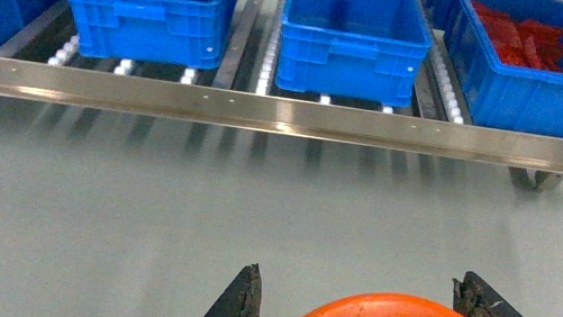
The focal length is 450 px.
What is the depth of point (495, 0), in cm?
135.1
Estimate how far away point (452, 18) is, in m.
1.326
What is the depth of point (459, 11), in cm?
128.4
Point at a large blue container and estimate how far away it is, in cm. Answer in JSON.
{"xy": [342, 46], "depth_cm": 96.1}
